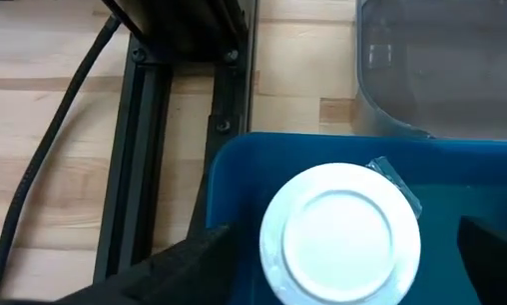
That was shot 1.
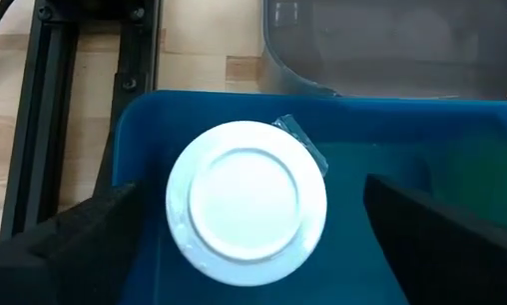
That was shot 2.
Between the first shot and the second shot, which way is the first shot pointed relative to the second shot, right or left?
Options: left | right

left

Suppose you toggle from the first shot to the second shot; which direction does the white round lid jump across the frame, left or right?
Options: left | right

left

